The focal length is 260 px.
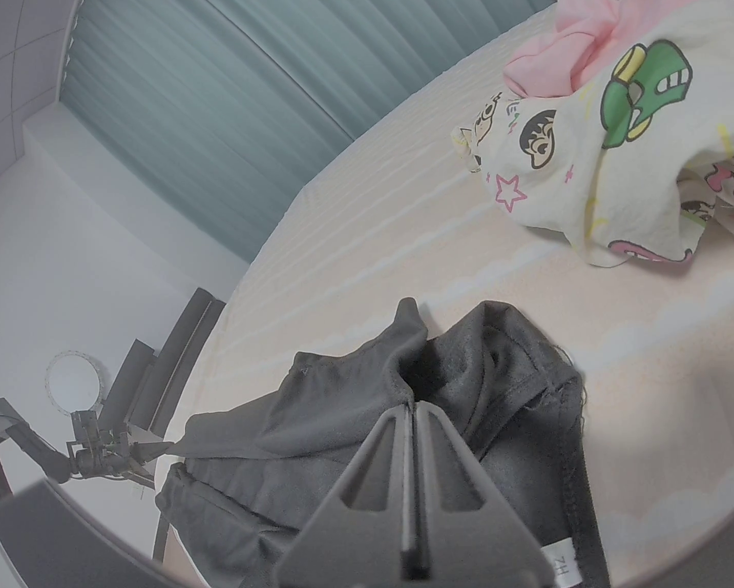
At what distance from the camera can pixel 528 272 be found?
14.4 cm

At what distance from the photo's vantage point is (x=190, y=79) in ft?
4.01

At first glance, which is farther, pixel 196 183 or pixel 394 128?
pixel 196 183

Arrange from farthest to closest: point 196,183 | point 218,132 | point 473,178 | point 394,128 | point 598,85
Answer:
1. point 196,183
2. point 218,132
3. point 394,128
4. point 473,178
5. point 598,85

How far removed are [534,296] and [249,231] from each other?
2469mm

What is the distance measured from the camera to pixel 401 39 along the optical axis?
94.2 cm

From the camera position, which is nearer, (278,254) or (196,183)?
(278,254)

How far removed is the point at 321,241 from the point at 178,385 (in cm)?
198.4

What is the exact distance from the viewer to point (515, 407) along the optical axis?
3.96 inches

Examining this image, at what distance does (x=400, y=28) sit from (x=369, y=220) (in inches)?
50.02

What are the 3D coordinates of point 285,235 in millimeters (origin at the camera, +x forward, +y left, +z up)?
(846, 269, 187)

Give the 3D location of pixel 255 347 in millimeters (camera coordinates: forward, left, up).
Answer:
(439, 190, -91)

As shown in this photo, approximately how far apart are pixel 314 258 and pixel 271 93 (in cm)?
144.3

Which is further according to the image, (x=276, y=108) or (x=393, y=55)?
(x=276, y=108)

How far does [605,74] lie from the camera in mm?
54

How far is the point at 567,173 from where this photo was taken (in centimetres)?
8.8

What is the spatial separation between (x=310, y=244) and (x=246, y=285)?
17.19 inches

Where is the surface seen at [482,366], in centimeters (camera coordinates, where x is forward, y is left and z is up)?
(11.5, -5.3, -3.5)

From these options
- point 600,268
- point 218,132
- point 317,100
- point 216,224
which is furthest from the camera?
point 216,224

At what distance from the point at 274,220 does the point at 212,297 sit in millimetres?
867

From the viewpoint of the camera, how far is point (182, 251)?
212.5cm

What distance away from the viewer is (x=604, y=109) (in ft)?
0.19

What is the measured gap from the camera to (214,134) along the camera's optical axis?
5.057 ft
